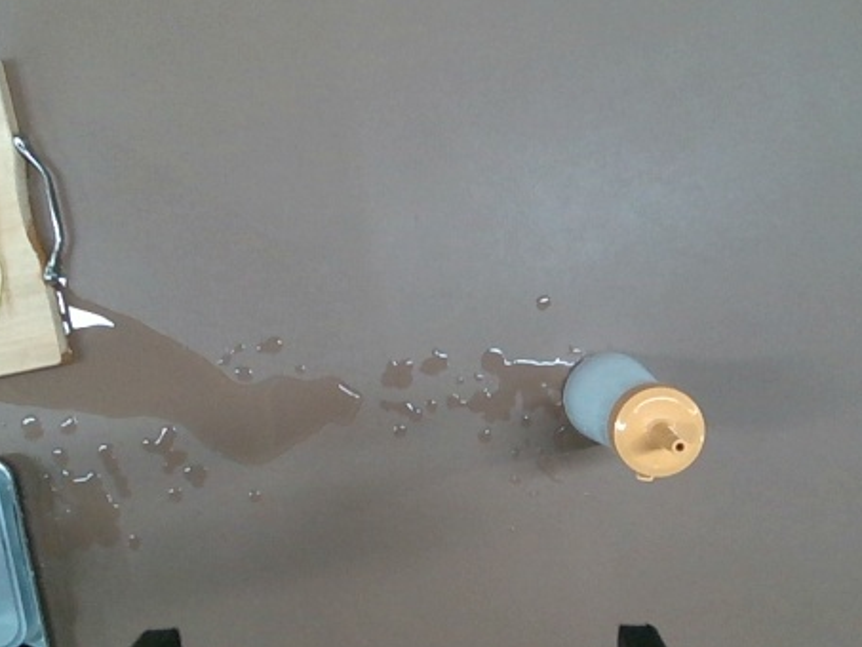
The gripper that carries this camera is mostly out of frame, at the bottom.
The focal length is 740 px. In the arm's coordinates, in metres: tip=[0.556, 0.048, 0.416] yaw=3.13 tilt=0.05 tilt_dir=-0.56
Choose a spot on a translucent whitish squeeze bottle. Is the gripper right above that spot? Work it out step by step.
Translucent whitish squeeze bottle: at (640, 417)
Where the gripper would land: (456, 395)
Offset right in the image ~ 0.110 m
Offset up in the image ~ 0.006 m, after correcting for the viewing angle (in raw pixels, the point is below the landing spot)
Image right, in the arm's axes = (cos(yaw), sin(yaw)) = (cos(3.13), sin(3.13)) = (-1.000, 0.012)
Image up, in the arm's axes = (-sin(yaw), cos(yaw)) = (-0.012, -1.000)
Move = offset right * image right + offset up * image up = 0.110 * (-1.000, 0.012) + 0.006 * (-0.012, -1.000) = (-0.110, -0.005) m
New position = tip + move = (0.556, 0.048) + (-0.110, -0.005) = (0.446, 0.043) m
Distance to move = sqrt((-0.110)**2 + (-0.005)**2) = 0.110 m
Lined up (within 0.02 m)? 0.110 >= 0.02, so no
